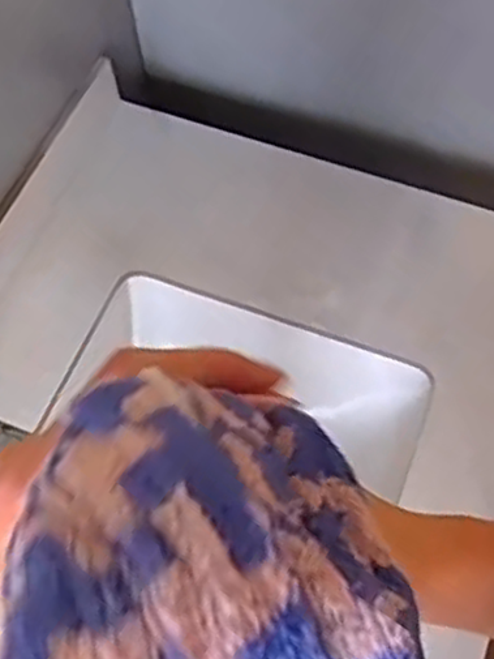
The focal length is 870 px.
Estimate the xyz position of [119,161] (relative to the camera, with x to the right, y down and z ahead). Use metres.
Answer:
(-0.118, -0.158, 0.813)

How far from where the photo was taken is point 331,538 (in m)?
0.206

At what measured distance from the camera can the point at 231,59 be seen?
2.800ft

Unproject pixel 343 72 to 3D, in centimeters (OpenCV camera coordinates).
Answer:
(9.3, -24.8, 82.4)

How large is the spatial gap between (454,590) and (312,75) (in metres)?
0.594

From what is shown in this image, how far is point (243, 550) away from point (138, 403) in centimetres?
4.4

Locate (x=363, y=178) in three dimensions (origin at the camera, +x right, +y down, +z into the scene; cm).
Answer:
(11.4, -14.9, 84.3)

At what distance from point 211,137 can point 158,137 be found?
0.176 ft

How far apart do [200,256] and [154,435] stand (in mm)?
640

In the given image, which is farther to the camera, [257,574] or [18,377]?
[18,377]

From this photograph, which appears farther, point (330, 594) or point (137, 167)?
point (137, 167)

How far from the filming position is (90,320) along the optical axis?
79.8 centimetres

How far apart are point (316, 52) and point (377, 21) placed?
0.076 m

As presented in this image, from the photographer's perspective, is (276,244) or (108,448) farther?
(276,244)

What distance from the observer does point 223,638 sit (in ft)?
0.485

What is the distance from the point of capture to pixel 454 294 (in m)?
0.783

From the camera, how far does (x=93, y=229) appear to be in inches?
31.40

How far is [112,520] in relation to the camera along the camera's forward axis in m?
0.158

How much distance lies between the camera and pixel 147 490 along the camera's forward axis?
16.2 cm

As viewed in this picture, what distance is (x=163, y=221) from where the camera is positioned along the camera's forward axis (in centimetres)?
80.7

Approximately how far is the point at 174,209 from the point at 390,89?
0.239 meters
